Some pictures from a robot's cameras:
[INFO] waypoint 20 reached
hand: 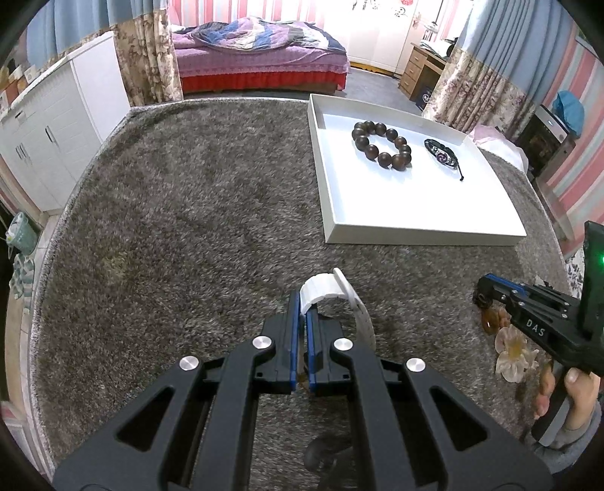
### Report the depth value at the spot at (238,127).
roughly 28.7 centimeters

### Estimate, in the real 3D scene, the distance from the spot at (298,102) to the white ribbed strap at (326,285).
roughly 33.2 centimeters

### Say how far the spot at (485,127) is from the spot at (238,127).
roughly 167.8 centimeters

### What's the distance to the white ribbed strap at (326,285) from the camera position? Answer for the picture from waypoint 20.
roughly 11.9 centimeters

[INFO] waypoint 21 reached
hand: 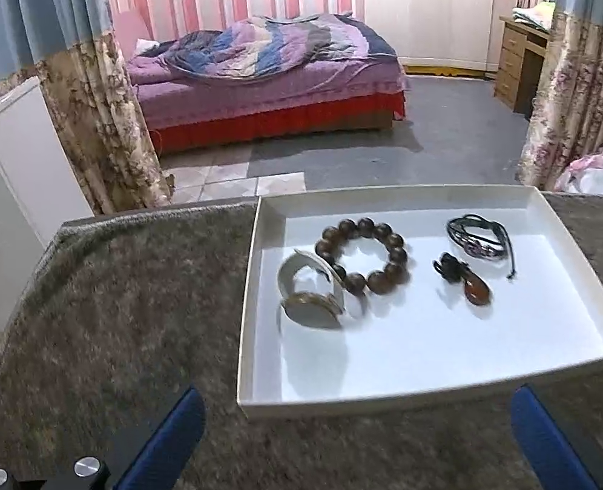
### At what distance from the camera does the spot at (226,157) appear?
roughly 218.3 centimeters

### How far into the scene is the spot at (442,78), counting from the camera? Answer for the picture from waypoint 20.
roughly 110.6 centimeters

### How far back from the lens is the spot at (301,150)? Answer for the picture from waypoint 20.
roughly 27.6 centimeters

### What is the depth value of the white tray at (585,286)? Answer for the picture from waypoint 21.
roughly 29.1 centimeters

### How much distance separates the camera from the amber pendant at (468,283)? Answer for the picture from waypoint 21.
roughly 32.0 centimeters

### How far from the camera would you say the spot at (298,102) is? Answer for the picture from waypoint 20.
roughly 33.6 centimeters

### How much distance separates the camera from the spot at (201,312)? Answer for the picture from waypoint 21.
roughly 34.3 centimeters

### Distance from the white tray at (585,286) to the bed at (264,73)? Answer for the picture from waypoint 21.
roughly 196.5 centimeters

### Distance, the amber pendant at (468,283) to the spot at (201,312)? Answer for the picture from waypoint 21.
roughly 25.1 centimeters

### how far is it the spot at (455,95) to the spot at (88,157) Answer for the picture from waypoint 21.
roughly 267.6 centimeters

